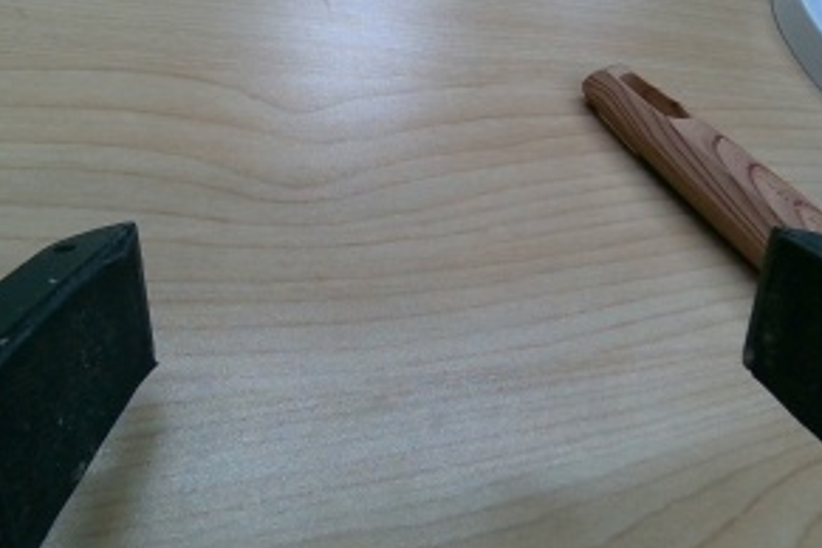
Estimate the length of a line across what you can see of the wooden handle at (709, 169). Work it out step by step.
True size ≈ 1.8 cm
Edge pixels: (688, 197), (732, 142)
Size in the image = √((732 − 688)² + (197 − 142)²) = 70 px
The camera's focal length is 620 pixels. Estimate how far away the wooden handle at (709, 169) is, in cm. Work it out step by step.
Distance = focal length × true size / size in the image = 620 × 1.8 / 70 = 15.9 cm
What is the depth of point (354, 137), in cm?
15.4
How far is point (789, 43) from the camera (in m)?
0.24
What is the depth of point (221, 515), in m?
0.10
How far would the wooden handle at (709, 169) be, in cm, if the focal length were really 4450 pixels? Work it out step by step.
Distance = focal length × true size / size in the image = 4450 × 1.8 / 70 = 114.4 cm
